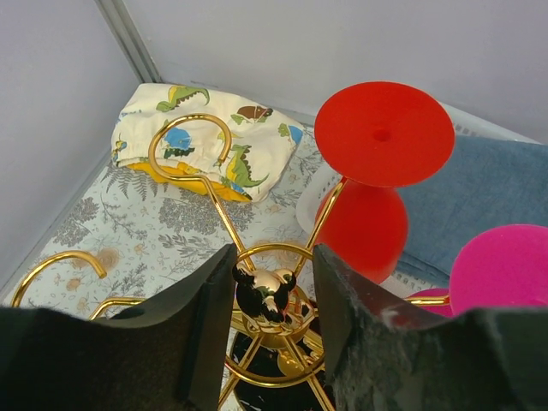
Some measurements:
Question: Find the depth of the point at (297, 164). Report lengths in m. Roughly is fine.
Answer: 0.56 metres

Question: Which of the point at (290, 168) and the point at (466, 124) is the camera farther from?
Answer: the point at (290, 168)

Question: How distant is the point at (469, 199) from the point at (466, 124)? Report lengths in m. Roughly is fine.
Answer: 0.11 metres

Question: How far is the point at (166, 56) from where the picture was taken? Report lengths in m. Roughly is fine.
Answer: 0.63 metres

Question: Length of the straight line joining the point at (344, 154) and the point at (166, 56)? Report lengths in m. Roughly is fine.
Answer: 0.58 metres

